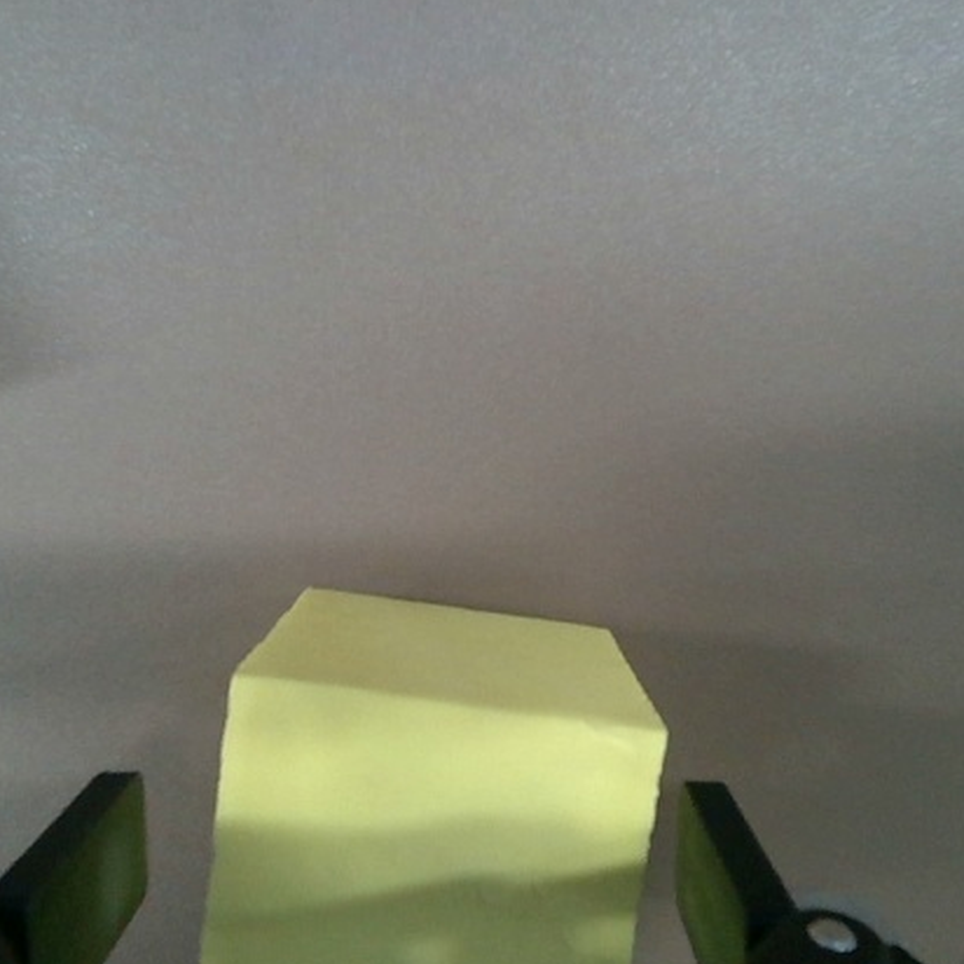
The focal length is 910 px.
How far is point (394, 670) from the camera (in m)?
0.132
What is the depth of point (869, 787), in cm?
19.0
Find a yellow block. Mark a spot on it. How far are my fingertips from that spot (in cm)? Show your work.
Where the fingertips would meet: pixel (413, 825), depth ≈ 16.4 cm
Yellow block: pixel (441, 770), depth ≈ 12.1 cm
Ahead = object depth - fingertip depth = 12.1 - 16.4 = -4.3 cm
Right of the fingertips ≈ 0.6 cm
Down from the fingertips ≈ -2.4 cm
Straight-line distance = sqrt(ahead^2 + right^2 + down^2) = sqrt((-4.3)^2 + 0.6^2 + (-2.4)^2) = 5.0 cm
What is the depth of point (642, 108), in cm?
16.6
